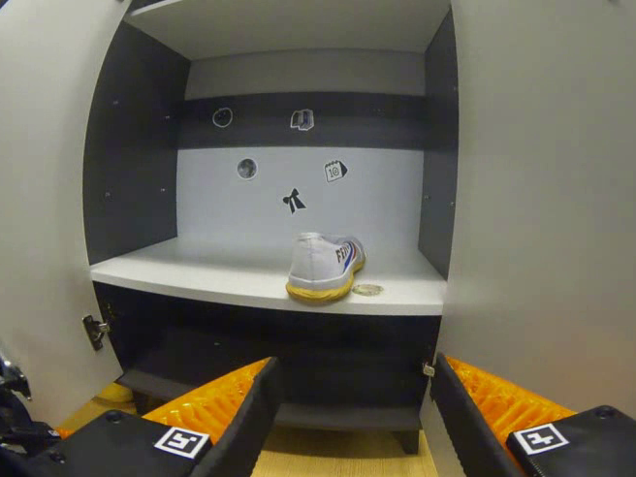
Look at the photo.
range the back panel at x=292, y=201 to the spot at pixel x=487, y=162 = 15.5 in.
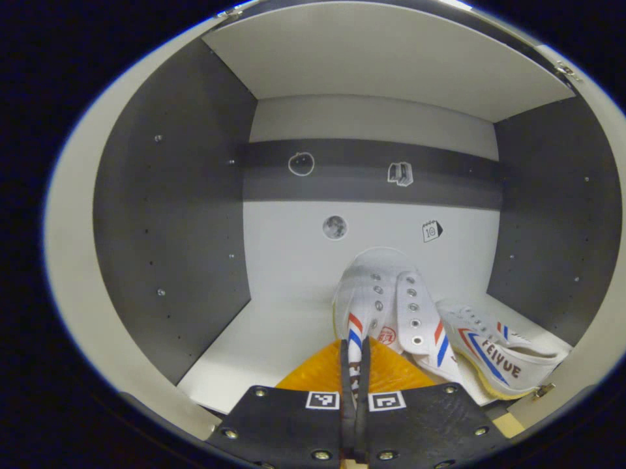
range the spot at pixel x=225, y=248 to the shelf at x=263, y=339 = 6.6 in.
